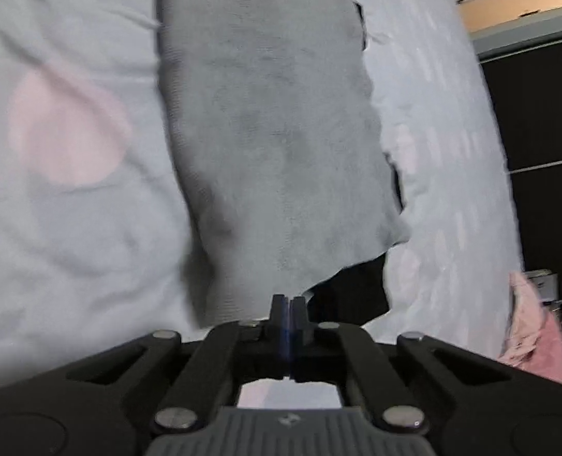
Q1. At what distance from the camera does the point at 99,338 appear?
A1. 0.174 m.

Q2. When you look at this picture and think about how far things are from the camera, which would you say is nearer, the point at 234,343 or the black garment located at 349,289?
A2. The point at 234,343.

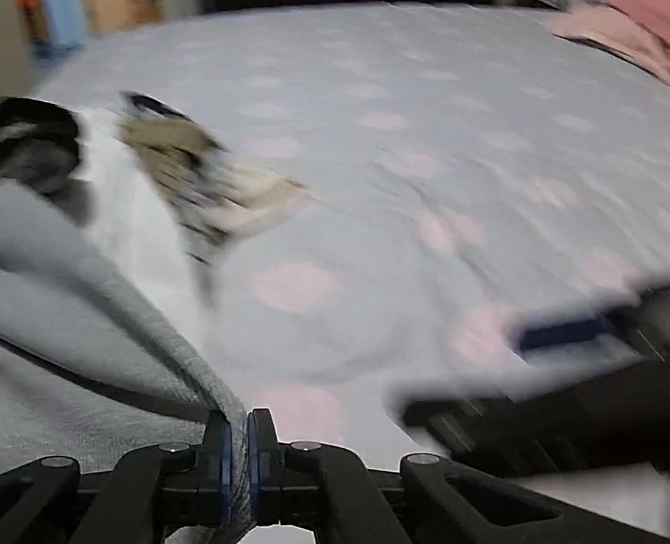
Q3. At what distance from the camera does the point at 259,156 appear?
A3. 0.650 m.

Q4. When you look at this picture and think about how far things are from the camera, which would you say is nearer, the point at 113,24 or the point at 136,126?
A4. The point at 136,126.

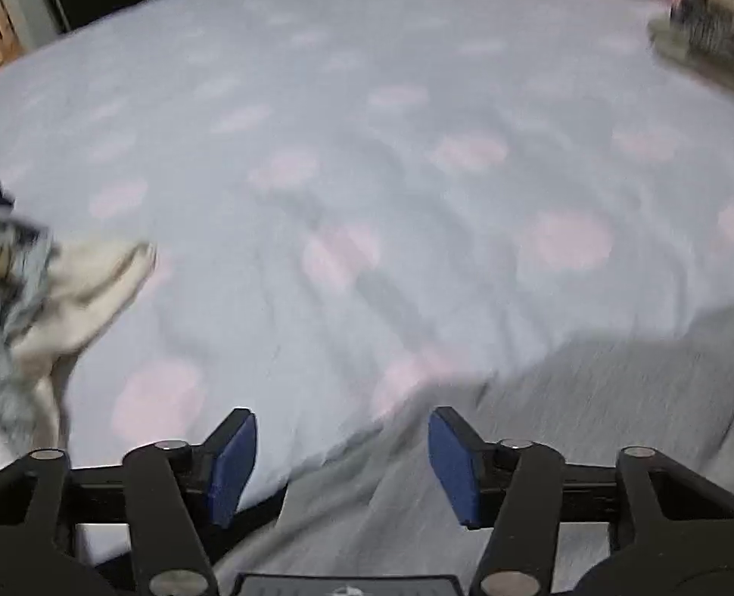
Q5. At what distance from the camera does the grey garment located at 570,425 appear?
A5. 0.256 m.

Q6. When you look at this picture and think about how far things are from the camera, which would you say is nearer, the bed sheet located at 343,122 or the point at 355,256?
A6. The point at 355,256.

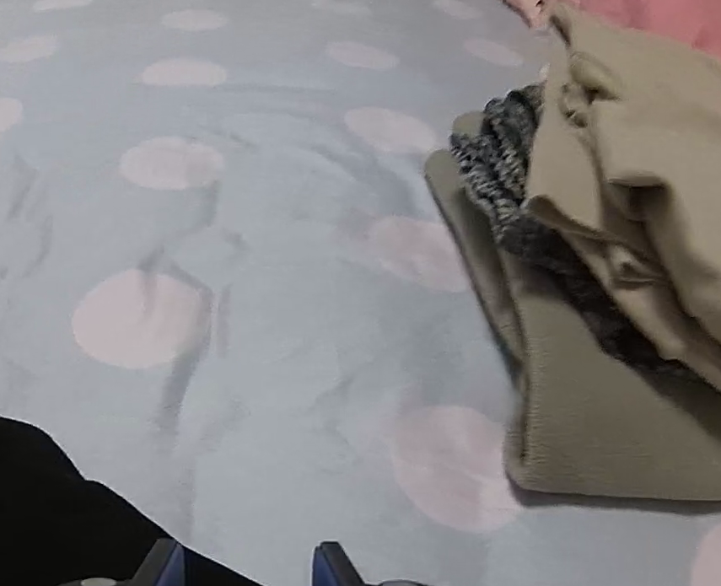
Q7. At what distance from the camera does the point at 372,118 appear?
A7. 0.509 m.

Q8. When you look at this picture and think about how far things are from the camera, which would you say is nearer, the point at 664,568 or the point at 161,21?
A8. The point at 664,568.

